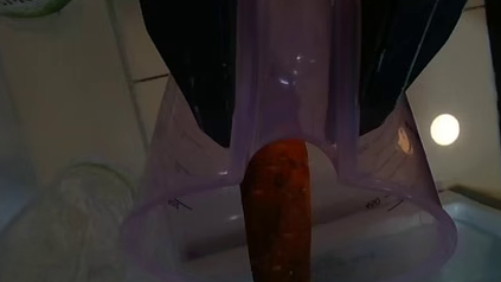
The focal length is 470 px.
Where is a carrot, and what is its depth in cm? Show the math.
Location: (276, 188)
Endpoints: (251, 267), (309, 264)
Size in pixels = sqrt((309 - 251)^2 + (267 - 264)^2) = 58 px
Actual size ≈ 1.3 cm
Depth = focal length * actual size / size in pixels = 470 * 1.3 / 58 = 10.5 cm
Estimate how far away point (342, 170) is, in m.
0.10
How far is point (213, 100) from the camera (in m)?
0.09
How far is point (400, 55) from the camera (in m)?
0.08
